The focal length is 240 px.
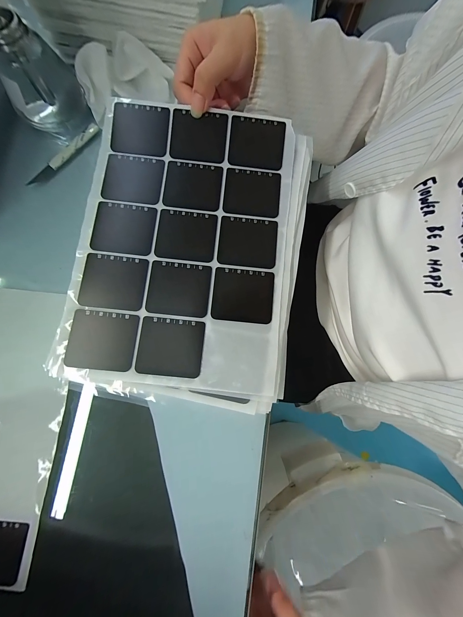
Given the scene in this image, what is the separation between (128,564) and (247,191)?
41.4 centimetres

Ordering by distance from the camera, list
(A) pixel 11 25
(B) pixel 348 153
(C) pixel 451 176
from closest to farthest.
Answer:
(C) pixel 451 176 → (A) pixel 11 25 → (B) pixel 348 153

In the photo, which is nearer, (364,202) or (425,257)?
(425,257)

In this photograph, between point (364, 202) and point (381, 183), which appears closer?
point (381, 183)

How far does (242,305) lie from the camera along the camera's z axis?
217mm

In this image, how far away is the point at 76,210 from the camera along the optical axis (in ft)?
1.149

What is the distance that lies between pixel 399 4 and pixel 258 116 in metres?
1.409

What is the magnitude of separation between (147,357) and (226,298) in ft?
0.283

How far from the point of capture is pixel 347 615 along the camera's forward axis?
0.239 meters

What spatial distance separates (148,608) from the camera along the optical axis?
22.5cm

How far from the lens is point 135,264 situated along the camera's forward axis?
8.64 inches

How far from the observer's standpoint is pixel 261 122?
23.9cm

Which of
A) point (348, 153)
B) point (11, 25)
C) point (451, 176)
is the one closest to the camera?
point (451, 176)

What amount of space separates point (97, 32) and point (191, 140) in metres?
0.198

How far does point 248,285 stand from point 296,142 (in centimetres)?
16.0

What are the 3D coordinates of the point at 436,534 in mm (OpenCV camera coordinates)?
(258, 284, 297)

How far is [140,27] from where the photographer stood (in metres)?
0.266

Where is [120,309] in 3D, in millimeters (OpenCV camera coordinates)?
(-100, 1, 211)

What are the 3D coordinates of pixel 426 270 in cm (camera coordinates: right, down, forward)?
(15.6, -3.0, 18.9)

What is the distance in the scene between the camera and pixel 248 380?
0.668 feet

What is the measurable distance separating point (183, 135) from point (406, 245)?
0.235 metres

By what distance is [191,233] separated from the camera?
22.7 cm

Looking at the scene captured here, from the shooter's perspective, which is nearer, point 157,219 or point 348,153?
point 157,219
